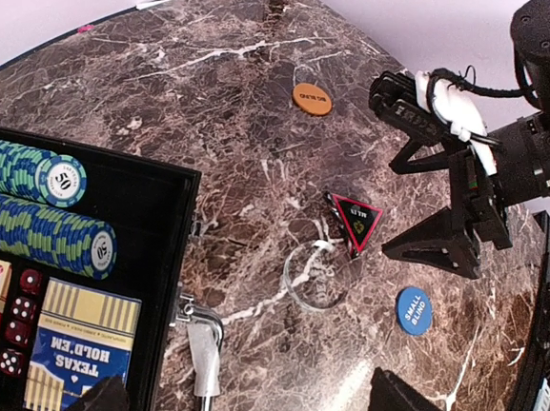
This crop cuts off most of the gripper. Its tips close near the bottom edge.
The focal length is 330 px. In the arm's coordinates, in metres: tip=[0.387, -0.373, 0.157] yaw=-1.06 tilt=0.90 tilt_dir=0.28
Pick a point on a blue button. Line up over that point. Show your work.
Blue button: pixel (415, 311)
Where the gripper would land: (194, 380)
Gap right in the picture ≈ 0.211 m
Gap up in the picture ≈ 0.050 m
Picture right, in the arm's axes = (cos(yaw), sin(yaw)) = (cos(-1.06), sin(-1.06)) = (0.489, -0.872)
Picture up, in the arm's axes = (-sin(yaw), cos(yaw)) = (0.872, 0.489)
Move = gap right · picture right + gap up · picture up = 0.211 · (0.489, -0.872) + 0.050 · (0.872, 0.489) = (0.147, -0.160) m
Target = tip + move = (0.387, -0.373) + (0.147, -0.160) = (0.534, -0.533) m
Distance to move = √(0.147² + (-0.160)²) = 0.217 m
Already lined up (within 0.02 m)? 0.217 ≥ 0.02, so no
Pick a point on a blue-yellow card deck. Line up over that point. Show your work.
Blue-yellow card deck: pixel (87, 329)
Where the gripper would land: (194, 380)
Gap right in the picture ≈ -0.073 m
Gap up in the picture ≈ 0.028 m
Picture right, in the arm's axes = (cos(yaw), sin(yaw)) = (cos(-1.06), sin(-1.06)) = (0.489, -0.872)
Picture up, in the arm's axes = (-sin(yaw), cos(yaw)) = (0.872, 0.489)
Move = gap right · picture right + gap up · picture up = -0.073 · (0.489, -0.872) + 0.028 · (0.872, 0.489) = (-0.011, 0.077) m
Target = tip + move = (0.387, -0.373) + (-0.011, 0.077) = (0.376, -0.296) m
Distance to move = √((-0.011)² + 0.077²) = 0.078 m
Already lined up (within 0.02 m)? 0.078 ≥ 0.02, so no
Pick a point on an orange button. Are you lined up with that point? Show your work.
Orange button: pixel (311, 97)
Where the gripper would land: (194, 380)
Gap right in the picture ≈ 0.120 m
Gap up in the picture ≈ 0.295 m
Picture right, in the arm's axes = (cos(yaw), sin(yaw)) = (cos(-1.06), sin(-1.06)) = (0.489, -0.872)
Picture up, in the arm's axes = (-sin(yaw), cos(yaw)) = (0.872, 0.489)
Move = gap right · picture right + gap up · picture up = 0.120 · (0.489, -0.872) + 0.295 · (0.872, 0.489) = (0.316, 0.040) m
Target = tip + move = (0.387, -0.373) + (0.316, 0.040) = (0.703, -0.333) m
Distance to move = √(0.316² + 0.040²) = 0.319 m
Lined up (within 0.02 m)? 0.319 ≥ 0.02, so no
